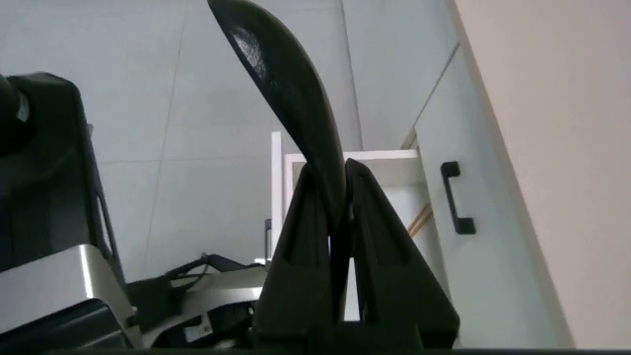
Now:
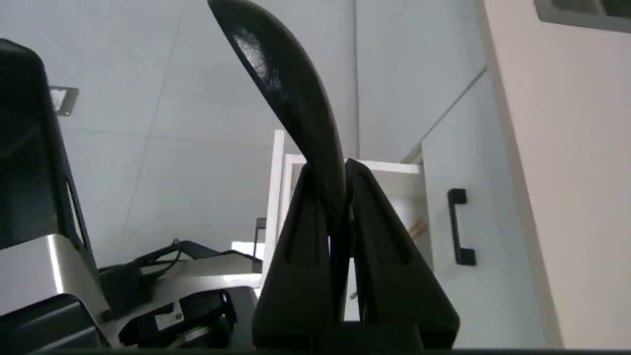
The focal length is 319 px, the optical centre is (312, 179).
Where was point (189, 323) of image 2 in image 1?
[218, 336]
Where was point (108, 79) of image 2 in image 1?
[119, 111]
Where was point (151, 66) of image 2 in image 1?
[157, 94]
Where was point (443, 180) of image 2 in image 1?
[437, 158]
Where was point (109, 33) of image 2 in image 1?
[117, 69]
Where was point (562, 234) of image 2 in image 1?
[544, 184]
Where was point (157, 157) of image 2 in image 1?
[170, 178]
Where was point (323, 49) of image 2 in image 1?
[318, 57]
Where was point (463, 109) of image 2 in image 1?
[446, 87]
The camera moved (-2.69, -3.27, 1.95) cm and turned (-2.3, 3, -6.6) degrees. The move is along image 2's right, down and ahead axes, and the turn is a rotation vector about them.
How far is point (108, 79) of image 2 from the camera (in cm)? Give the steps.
Same point in image 1: (119, 111)
Lens distortion: small
Without the rotation = (119, 111) rotated by (2.3, -3, 6.6) degrees = (104, 71)
Disparity in y = 71 - 79 = -8 px, too small to triangulate
Depth by eye ≈ 118.8 cm
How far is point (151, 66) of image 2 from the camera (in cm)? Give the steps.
Same point in image 1: (157, 94)
Lens distortion: small
Without the rotation = (157, 94) rotated by (2.3, -3, 6.6) degrees = (146, 59)
Disparity in y = 59 - 66 = -7 px, too small to triangulate
Depth by eye ≈ 121.2 cm
